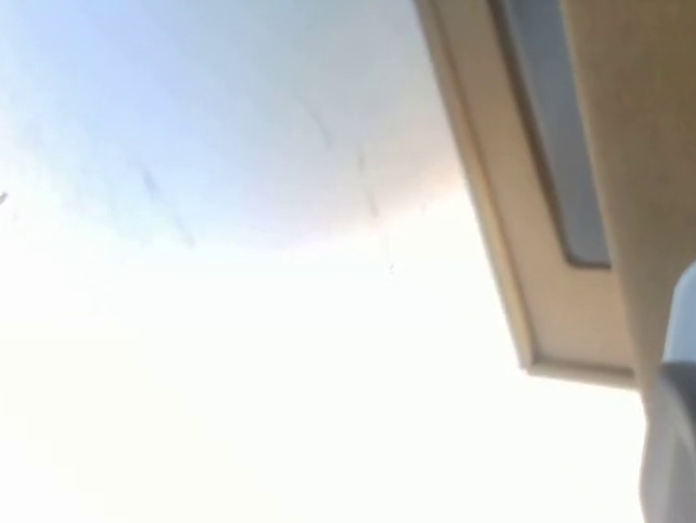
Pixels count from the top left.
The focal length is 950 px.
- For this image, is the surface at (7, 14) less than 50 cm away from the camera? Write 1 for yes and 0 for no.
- 1
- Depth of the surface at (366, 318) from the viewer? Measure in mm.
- 339 mm
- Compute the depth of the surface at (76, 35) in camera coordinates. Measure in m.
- 0.256 m
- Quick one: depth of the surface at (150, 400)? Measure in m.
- 0.276 m
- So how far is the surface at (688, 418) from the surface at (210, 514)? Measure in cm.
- 22.0 cm
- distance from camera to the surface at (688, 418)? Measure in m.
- 0.095 m
